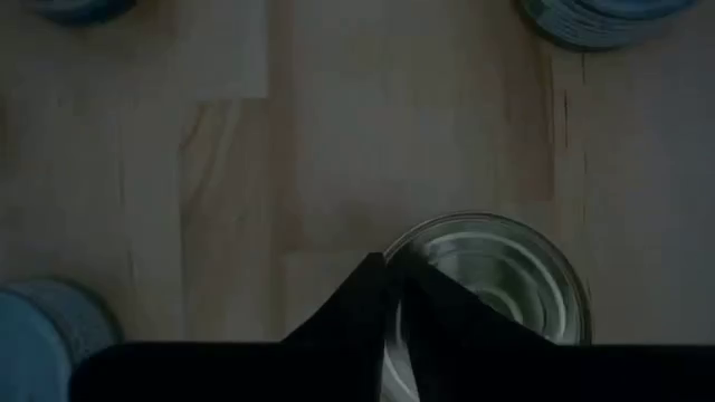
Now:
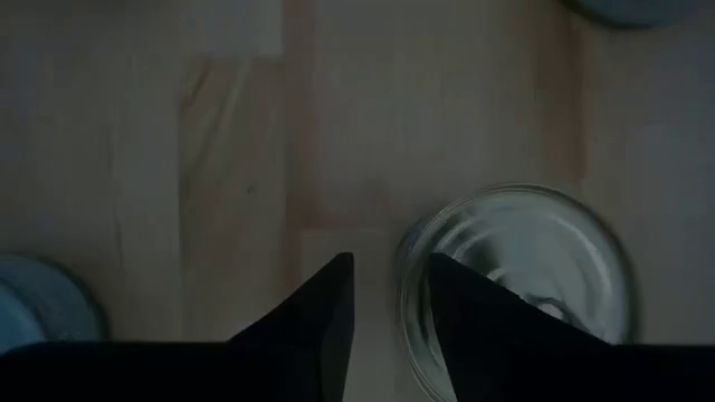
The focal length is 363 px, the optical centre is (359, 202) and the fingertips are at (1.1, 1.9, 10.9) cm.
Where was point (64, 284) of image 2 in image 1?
[84, 303]
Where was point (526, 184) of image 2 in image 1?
[482, 212]
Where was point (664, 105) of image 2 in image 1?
[637, 125]
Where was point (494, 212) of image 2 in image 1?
[453, 236]
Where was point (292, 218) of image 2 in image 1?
[278, 243]
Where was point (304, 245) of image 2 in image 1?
[289, 267]
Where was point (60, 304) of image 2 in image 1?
[80, 321]
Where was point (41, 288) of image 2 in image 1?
[65, 308]
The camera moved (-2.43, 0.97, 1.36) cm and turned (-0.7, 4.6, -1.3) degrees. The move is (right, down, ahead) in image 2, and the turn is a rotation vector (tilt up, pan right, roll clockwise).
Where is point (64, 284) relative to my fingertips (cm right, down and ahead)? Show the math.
Match in image 1: (84, 303)
Lens distortion: small
Without the rotation = (84, 303) rotated by (0.7, -4.6, 1.3) degrees = (34, 298)
Disparity in x = 34 - 64 = -30 px
Pixels from centre = 34 - 359 = -325 px
Depth = (focal length · move right - pixels from centre · move ahead) / disparity = (363 · (-2.43) - (-325) · 1.36) / (-30) = (-882.09 - (-442)) / (-30) = -440.09 / (-30) = 14.7 cm
Right of the camera ≈ -12.1 cm
Down from the camera ≈ 3.3 cm
From the fingertips = (right, down, depth) - fingertips = (-12.1, 3.3, 14.7) - (1.1, 1.9, 10.9) = (-13.2, 1.4, 3.8) cm
Between the fingers? no
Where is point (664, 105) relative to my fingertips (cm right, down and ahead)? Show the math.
Match in image 1: (637, 125)
Lens distortion: small
Without the rotation = (637, 125) rotated by (0.7, -4.6, 1.3) degrees = (596, 130)
Disparity in x = 596 - 664 = -68 px
Pixels from centre = 596 - 359 = 237 px
Depth = (focal length · move right - pixels from centre · move ahead) / disparity = (363 · (-2.43) - 237 · 1.36) / (-68) = (-882.09 - 322.32) / (-68) = -1204.41 / (-68) = 17.7 cm
Right of the camera = (x - centre x) · depth / focal length = (664 - 359) · 17.7 / 363 = 14.9 cm
Down from the camera = (y - centre y) · depth / focal length = (105 - 202) · 17.7 / 363 = -4.7 cm
From the fingertips = (right, down, depth) - fingertips = (14.9, -4.7, 17.7) - (1.1, 1.9, 10.9) = (13.8, -6.6, 6.8) cm
Between the fingers? no
